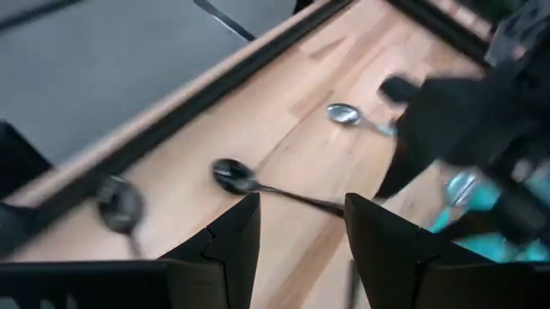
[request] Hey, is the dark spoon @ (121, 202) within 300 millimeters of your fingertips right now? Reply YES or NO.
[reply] YES
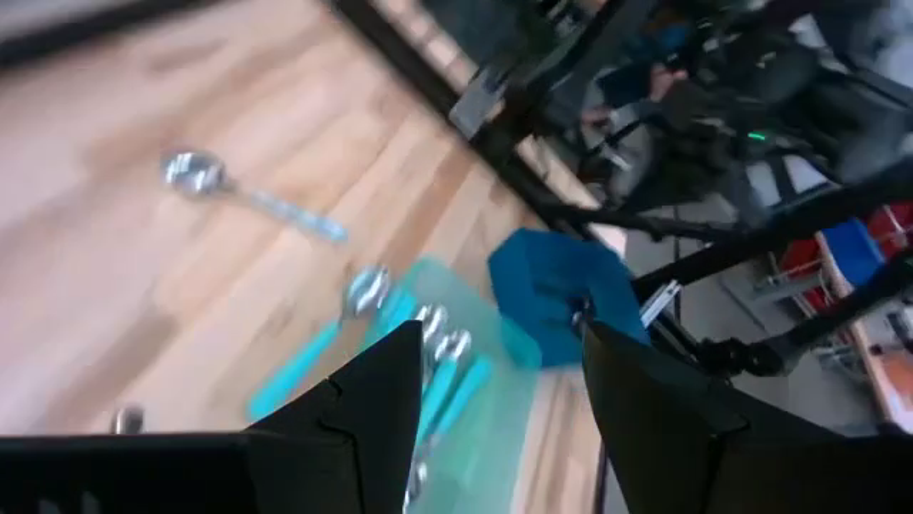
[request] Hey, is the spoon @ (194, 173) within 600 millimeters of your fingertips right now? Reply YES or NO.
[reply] YES
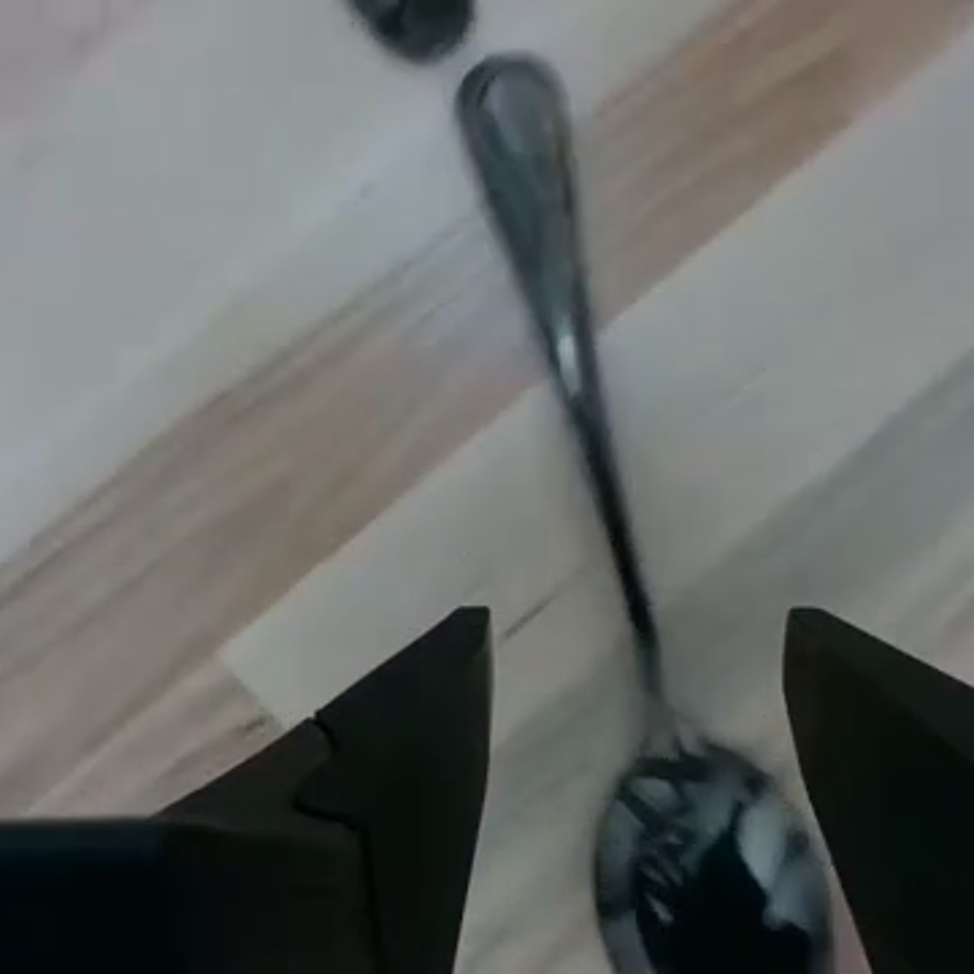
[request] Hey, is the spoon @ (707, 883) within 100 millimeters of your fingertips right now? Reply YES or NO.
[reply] YES
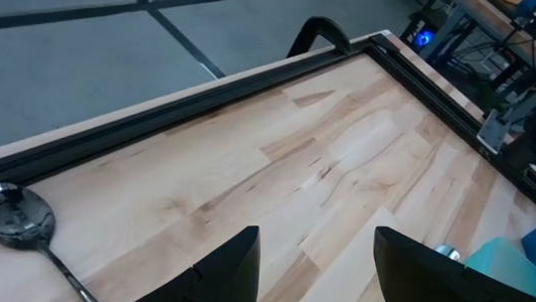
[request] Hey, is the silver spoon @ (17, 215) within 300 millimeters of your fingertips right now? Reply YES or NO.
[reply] YES
